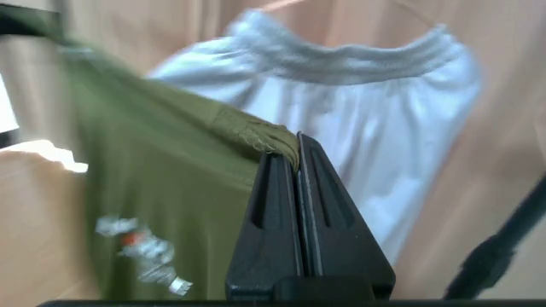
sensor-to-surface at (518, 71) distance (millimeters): 454
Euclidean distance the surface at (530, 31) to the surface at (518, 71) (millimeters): 60
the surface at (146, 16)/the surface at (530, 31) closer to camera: surface at (530, 31)
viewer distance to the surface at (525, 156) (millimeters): 508
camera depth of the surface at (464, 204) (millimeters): 593
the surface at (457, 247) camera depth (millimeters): 646
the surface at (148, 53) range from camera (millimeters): 708
